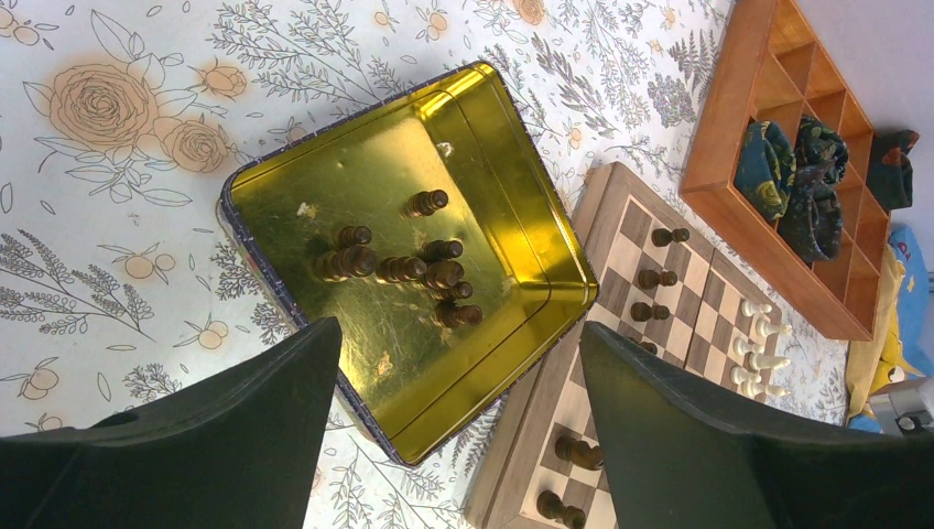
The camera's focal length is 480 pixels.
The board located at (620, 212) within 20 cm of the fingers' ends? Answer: nope
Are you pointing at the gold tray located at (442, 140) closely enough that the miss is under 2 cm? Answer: nope
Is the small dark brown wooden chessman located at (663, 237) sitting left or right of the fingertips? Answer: right
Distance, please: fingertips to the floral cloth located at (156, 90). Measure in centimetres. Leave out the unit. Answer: 20.5
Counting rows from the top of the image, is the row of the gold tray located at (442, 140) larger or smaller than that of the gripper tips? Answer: smaller
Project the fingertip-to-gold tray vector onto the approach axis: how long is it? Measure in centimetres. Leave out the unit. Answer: 18.0
